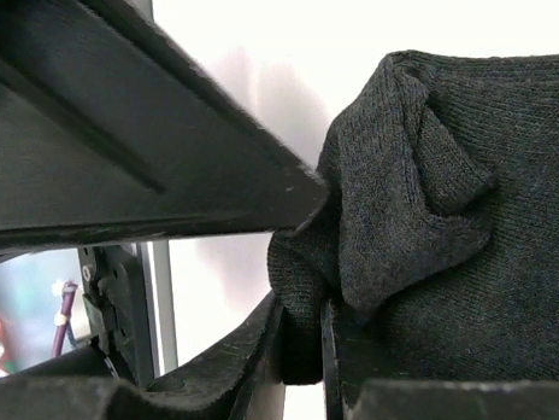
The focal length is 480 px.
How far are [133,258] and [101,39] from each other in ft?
0.66

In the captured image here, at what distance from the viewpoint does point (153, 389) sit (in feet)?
0.24

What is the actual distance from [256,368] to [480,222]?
5.9 centimetres

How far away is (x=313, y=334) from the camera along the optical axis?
0.412 ft

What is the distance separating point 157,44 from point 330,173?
2.04 inches

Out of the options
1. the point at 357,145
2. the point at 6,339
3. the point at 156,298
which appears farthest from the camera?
the point at 6,339

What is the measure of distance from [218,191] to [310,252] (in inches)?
1.36

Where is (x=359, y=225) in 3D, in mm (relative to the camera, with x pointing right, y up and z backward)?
(19, -4, -111)

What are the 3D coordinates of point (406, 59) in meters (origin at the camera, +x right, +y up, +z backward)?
(0.031, 0.036, -0.115)

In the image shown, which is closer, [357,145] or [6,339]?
[357,145]

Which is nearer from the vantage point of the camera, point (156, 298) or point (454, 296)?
point (454, 296)

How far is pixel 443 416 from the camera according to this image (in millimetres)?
30

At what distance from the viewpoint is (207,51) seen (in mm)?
189

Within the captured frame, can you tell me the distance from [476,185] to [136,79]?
0.241 ft

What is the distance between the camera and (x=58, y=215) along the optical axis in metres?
0.10

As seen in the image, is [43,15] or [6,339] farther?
[6,339]

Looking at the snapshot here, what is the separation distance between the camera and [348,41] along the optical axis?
13.8 cm

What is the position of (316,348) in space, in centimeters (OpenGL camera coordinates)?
(1.0, -3.8, -12.7)

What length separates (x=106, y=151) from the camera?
0.10 m

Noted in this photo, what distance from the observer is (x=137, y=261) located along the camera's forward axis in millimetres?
277

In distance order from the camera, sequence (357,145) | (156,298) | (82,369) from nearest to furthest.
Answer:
(357,145) < (156,298) < (82,369)

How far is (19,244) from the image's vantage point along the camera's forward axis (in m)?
0.09

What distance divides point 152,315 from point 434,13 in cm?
22.3
